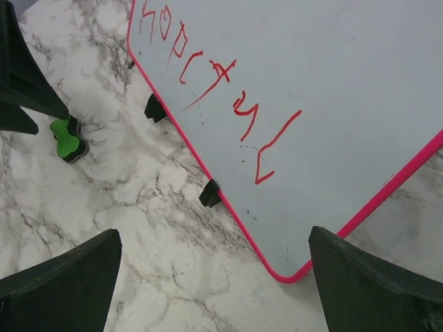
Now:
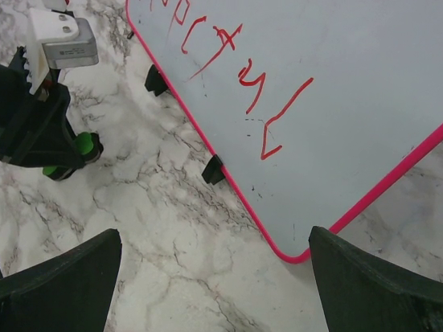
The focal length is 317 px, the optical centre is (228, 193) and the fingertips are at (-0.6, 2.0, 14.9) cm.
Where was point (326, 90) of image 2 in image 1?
[315, 119]
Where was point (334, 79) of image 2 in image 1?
[321, 111]
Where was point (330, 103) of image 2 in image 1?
[318, 132]
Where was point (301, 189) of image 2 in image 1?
[294, 212]
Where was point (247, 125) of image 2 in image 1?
[241, 152]
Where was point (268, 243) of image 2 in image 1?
[263, 264]
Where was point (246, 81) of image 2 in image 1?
[240, 111]
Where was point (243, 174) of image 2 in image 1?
[238, 197]
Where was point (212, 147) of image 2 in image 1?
[209, 171]
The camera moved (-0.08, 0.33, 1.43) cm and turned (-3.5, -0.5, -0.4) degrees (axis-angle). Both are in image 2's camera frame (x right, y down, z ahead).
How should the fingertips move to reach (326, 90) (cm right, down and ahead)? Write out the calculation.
In image 1: (315, 119)
Lens distortion: small
Without the rotation = (315, 119) rotated by (3.5, 0.5, 0.4) degrees = (320, 99)
Disparity in y = 99 − 90 = 9 px, too small to triangulate
Depth ≈ 20.7 cm
Right of the camera = (x − centre x) × depth ÷ focal length = (326 − 228) × 20.7 ÷ 317 = 6.4 cm
Down from the camera = (y − centre y) × depth ÷ focal length = (90 − 193) × 20.7 ÷ 317 = -6.7 cm
Offset = (right, down, depth) − fingertips = (6.4, -6.7, 20.7) − (-0.6, 2.0, 14.9) = (7.0, -8.7, 5.8) cm
Would closing now pinch that exact spot? no
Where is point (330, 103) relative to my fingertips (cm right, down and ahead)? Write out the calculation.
In image 1: (318, 132)
Lens distortion: small
Without the rotation = (318, 132) rotated by (3.5, 0.5, 0.4) degrees = (323, 112)
Disparity in y = 112 − 103 = 9 px, too small to triangulate
Depth ≈ 20.6 cm
Right of the camera = (x − centre x) × depth ÷ focal length = (330 − 228) × 20.6 ÷ 317 = 6.6 cm
Down from the camera = (y − centre y) × depth ÷ focal length = (103 − 193) × 20.6 ÷ 317 = -5.8 cm
Offset = (right, down, depth) − fingertips = (6.6, -5.8, 20.6) − (-0.6, 2.0, 14.9) = (7.2, -7.8, 5.7) cm
Would closing now pinch that exact spot? no
